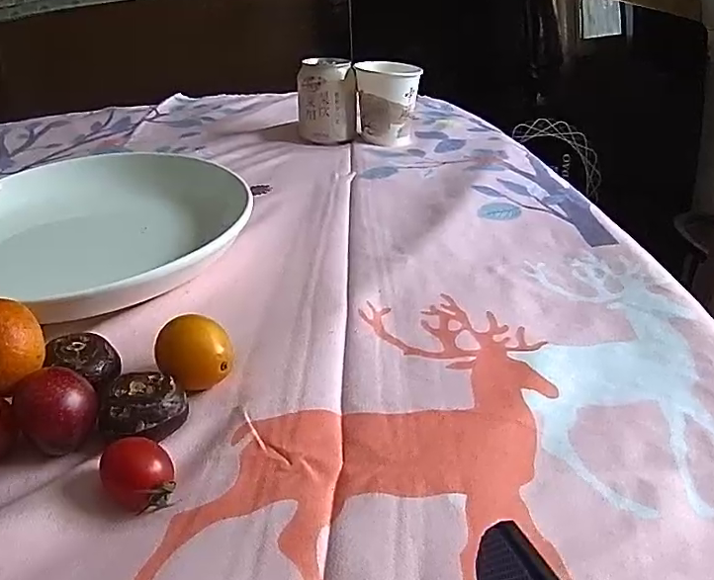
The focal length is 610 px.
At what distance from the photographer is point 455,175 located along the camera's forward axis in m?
0.56

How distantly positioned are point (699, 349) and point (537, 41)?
3.918 ft

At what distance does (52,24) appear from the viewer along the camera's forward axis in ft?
4.01

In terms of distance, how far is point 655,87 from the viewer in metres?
1.39

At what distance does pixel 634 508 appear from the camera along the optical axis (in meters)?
0.23

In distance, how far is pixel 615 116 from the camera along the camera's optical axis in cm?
141.1

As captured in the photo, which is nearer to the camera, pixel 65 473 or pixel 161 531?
pixel 161 531

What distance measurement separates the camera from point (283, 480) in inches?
9.34

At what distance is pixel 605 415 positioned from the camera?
11.18 inches

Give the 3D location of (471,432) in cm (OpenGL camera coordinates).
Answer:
(5.3, -6.3, -27.0)

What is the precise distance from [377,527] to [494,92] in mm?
1307

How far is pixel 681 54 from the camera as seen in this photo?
4.456 ft

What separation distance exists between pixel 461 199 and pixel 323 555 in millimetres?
358

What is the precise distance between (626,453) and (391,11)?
3.996 ft

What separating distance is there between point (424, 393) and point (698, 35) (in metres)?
1.56

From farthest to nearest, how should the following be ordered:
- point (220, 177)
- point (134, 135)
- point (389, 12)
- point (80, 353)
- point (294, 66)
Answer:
point (294, 66) > point (389, 12) > point (134, 135) > point (220, 177) > point (80, 353)

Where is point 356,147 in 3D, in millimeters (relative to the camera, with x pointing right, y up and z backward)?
(3, 153, -646)

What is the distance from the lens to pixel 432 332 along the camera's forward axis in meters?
0.34

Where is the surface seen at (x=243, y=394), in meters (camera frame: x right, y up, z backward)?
(-0.054, -0.050, -0.287)

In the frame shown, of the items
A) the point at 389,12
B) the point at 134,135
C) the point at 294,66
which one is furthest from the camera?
the point at 294,66

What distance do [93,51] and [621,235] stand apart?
1.26m

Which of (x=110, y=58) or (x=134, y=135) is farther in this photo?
(x=110, y=58)

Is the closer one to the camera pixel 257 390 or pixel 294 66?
pixel 257 390
